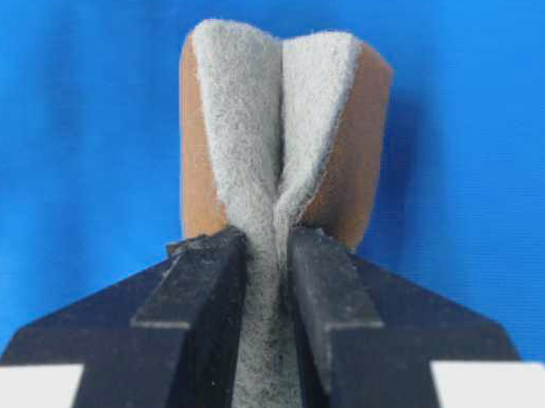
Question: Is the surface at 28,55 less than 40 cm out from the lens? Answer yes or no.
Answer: Yes

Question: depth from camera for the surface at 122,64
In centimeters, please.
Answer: 20.6

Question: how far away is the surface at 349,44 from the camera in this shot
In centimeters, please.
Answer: 15.9

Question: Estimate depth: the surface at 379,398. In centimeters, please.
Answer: 7.3

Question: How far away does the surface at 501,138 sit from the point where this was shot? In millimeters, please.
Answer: 192

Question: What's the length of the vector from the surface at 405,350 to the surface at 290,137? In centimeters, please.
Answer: 9.0

